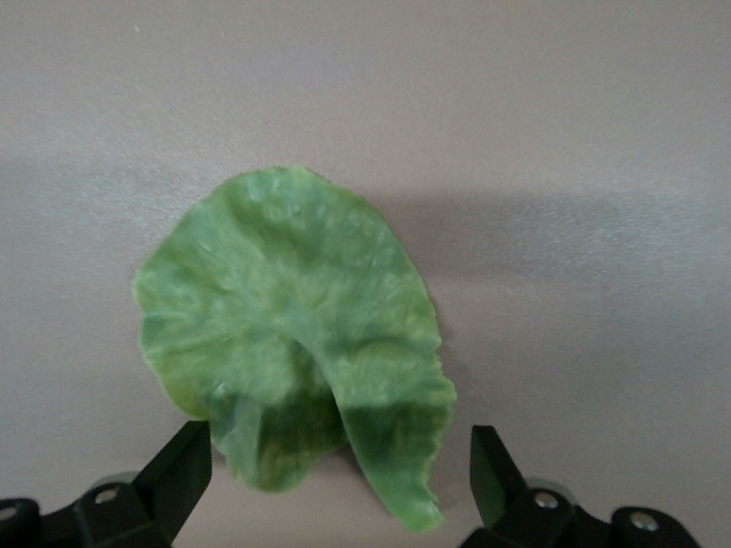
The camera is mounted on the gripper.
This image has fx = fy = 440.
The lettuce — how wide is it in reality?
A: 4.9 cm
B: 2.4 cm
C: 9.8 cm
C
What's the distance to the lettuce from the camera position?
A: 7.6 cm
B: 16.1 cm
B
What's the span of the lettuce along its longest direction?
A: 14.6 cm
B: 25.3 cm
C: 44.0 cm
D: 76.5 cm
A
